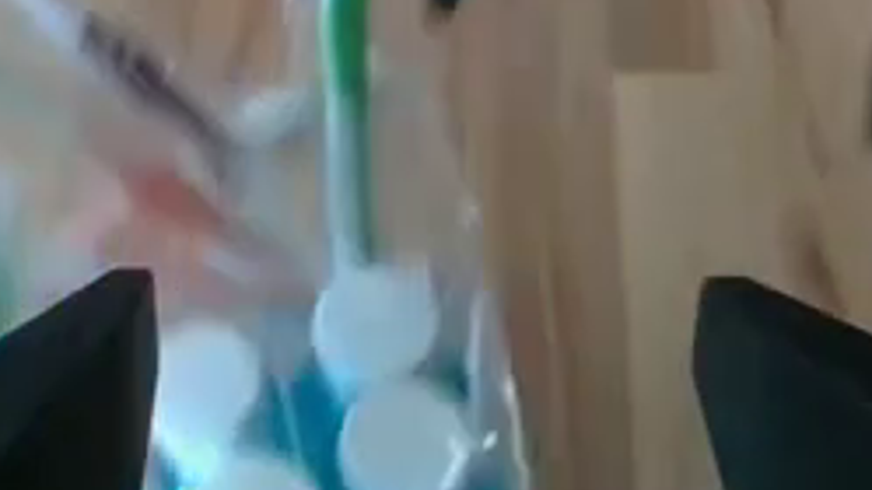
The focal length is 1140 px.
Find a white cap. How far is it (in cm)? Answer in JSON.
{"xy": [404, 435], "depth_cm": 18.9}
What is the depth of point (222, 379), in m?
0.198
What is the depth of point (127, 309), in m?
0.096
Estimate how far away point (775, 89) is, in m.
0.343
